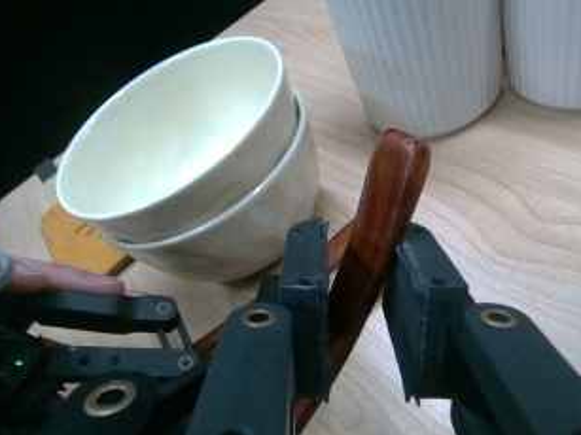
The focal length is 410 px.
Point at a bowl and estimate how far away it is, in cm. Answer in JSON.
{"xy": [228, 248], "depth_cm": 18.2}
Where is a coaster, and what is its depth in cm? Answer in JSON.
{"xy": [78, 246], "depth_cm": 30.6}
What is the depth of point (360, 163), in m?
0.254
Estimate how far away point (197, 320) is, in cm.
22.3
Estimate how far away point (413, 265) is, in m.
0.082
